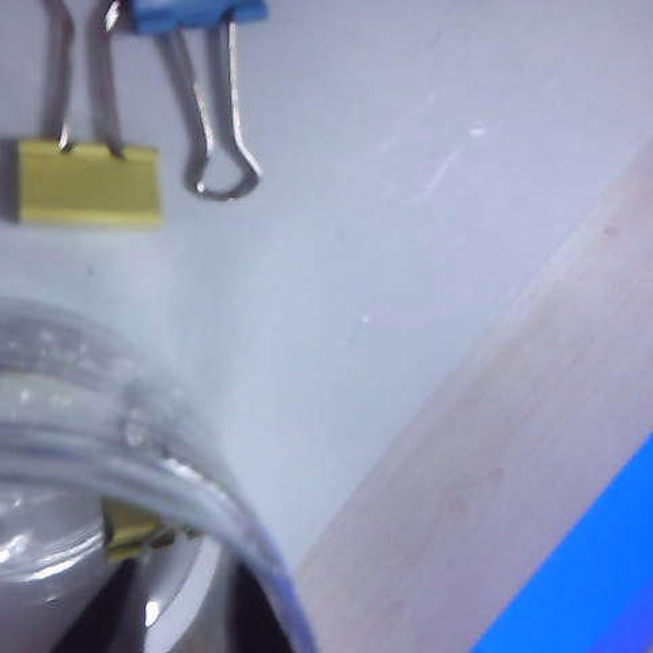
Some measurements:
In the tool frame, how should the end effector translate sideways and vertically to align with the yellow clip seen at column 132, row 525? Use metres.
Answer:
left 0.017 m and down 0.024 m
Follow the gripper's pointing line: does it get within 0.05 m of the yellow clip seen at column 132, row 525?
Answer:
yep
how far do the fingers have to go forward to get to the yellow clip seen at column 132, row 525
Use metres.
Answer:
0.033 m
